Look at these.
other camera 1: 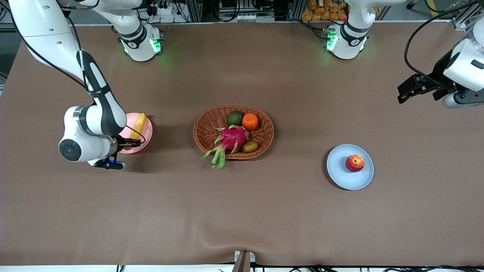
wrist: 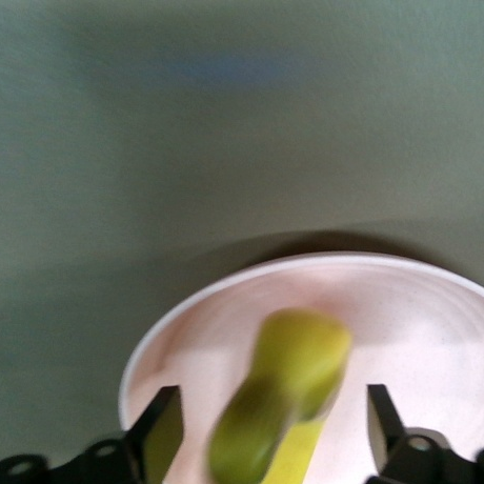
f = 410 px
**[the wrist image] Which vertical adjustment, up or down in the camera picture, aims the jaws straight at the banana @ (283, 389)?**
Up.

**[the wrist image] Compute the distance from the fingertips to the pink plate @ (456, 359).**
~3.2 inches.

